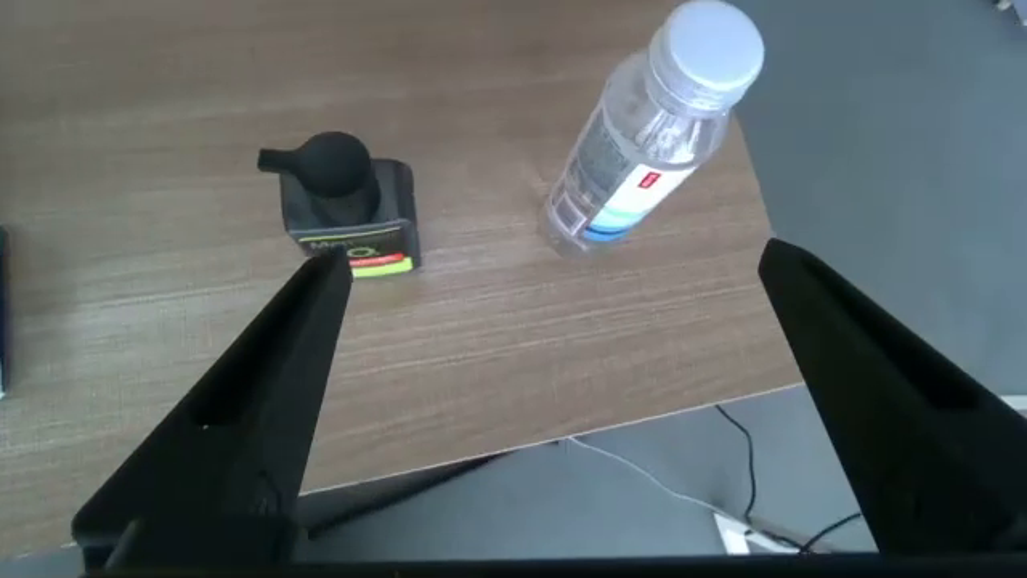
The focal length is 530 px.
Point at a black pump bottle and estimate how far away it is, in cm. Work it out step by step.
Location: (349, 204)
Endpoints: (281, 212), (412, 198)
Apparent span = sqrt((412 - 281)**2 + (212 - 198)**2) = 132 px
Real span ~ 6.2 cm
Distance from the camera = focal length * real span / apparent span = 530 * 6.2 / 132 = 24.9 cm
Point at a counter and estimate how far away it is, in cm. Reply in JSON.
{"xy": [161, 370], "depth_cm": 32.2}
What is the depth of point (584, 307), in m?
0.368
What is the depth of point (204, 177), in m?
0.348
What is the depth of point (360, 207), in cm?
23.6
